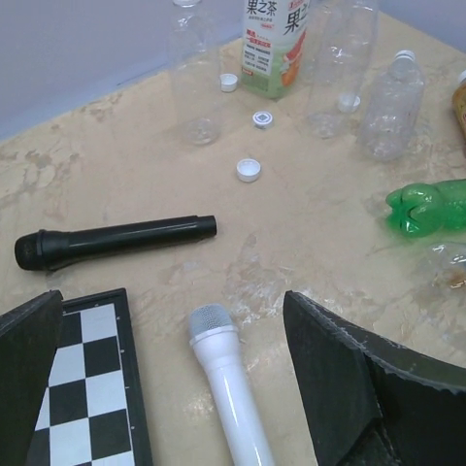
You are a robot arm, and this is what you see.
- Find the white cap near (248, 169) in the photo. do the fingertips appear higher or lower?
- Lower.
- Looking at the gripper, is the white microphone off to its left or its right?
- Right.
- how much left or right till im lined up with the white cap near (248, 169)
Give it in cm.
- Right: 9 cm.
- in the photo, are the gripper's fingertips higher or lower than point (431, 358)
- Higher.
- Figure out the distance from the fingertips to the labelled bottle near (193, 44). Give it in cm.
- Approximately 38 cm.
